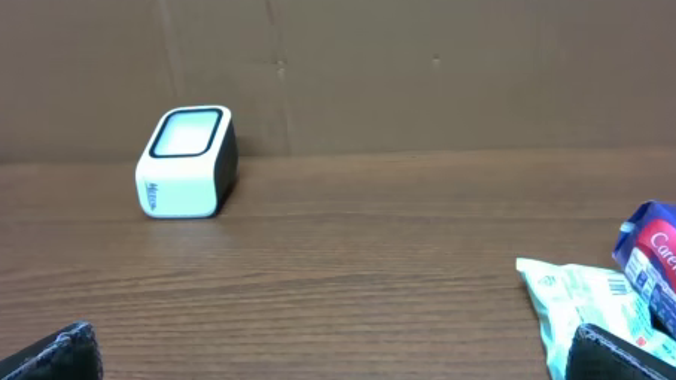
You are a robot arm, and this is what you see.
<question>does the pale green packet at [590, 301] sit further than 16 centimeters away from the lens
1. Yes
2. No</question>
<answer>1.</answer>
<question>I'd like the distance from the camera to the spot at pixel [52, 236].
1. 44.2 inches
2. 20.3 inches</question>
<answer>2.</answer>
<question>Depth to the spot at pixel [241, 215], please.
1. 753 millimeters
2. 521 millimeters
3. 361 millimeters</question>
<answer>2.</answer>
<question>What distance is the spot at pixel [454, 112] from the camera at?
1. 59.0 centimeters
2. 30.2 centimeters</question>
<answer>1.</answer>
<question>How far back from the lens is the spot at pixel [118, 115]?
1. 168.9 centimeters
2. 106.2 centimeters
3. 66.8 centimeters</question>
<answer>3.</answer>
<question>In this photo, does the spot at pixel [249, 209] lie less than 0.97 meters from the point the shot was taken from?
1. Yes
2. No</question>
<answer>1.</answer>
